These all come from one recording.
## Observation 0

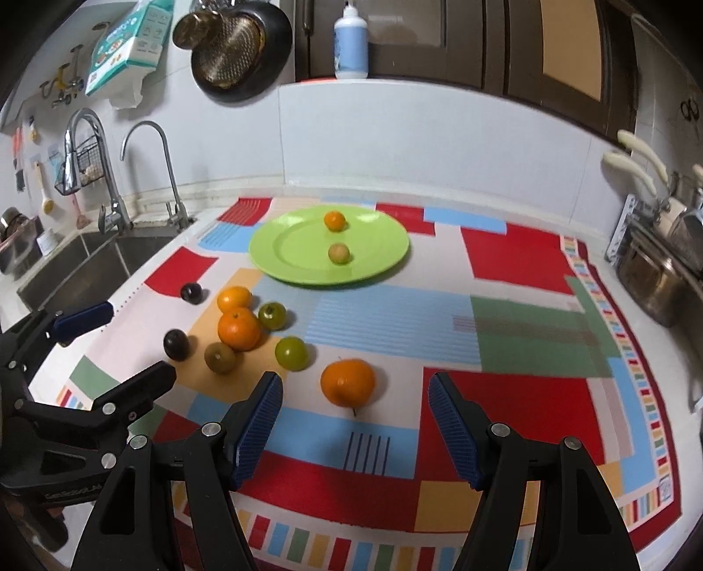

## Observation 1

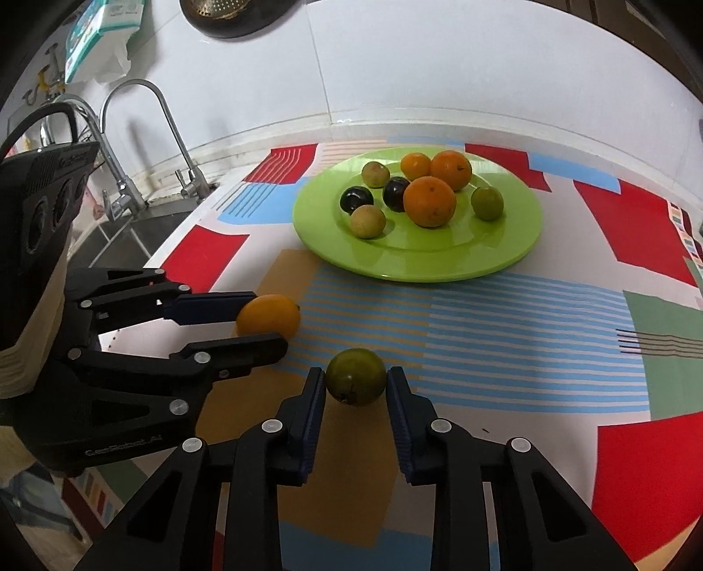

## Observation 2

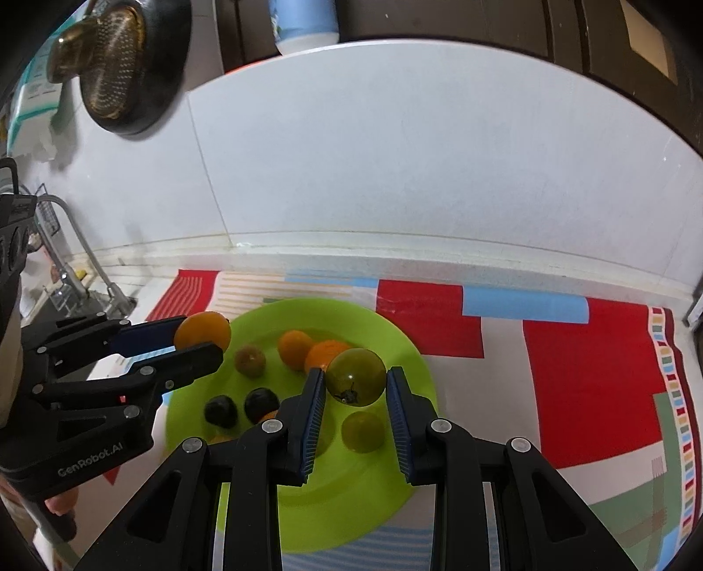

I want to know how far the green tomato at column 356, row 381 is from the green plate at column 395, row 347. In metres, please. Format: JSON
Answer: {"value_m": 0.106}
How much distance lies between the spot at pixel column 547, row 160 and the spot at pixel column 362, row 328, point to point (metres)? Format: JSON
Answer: {"value_m": 0.224}
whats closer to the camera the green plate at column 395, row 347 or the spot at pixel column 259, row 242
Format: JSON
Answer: {"value": "green plate at column 395, row 347"}
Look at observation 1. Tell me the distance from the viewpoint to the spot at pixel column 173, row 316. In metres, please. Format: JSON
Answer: {"value_m": 0.123}
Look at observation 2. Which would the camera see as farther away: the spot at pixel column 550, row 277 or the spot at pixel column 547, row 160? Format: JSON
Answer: {"value": "spot at pixel column 550, row 277"}
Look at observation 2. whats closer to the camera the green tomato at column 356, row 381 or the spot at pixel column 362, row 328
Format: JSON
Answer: {"value": "green tomato at column 356, row 381"}
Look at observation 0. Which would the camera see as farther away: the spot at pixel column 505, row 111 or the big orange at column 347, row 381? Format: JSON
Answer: {"value": "spot at pixel column 505, row 111"}
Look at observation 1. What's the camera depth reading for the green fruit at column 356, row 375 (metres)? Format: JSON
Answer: {"value_m": 0.107}
